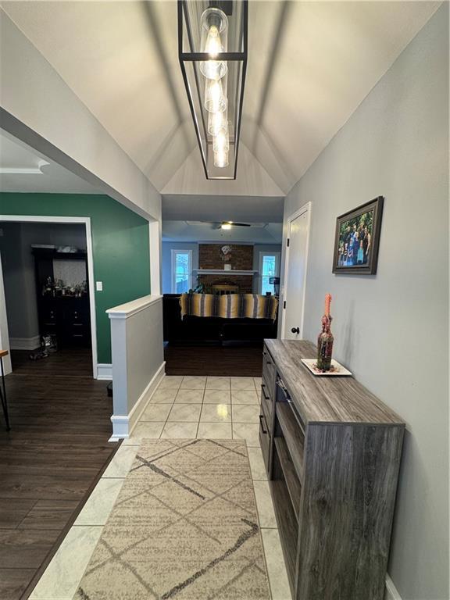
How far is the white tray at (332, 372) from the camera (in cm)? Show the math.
Edge pixels: (301, 359), (351, 376)
Physical span ≈ 28.8 cm
Span in pixels = √((351 - 301)² + (376 - 359)²) = 53 px
Focal length ≈ 250 px
Depth = focal length · physical span / span in pixels = 250 · 28.8 / 53 = 135.8 cm
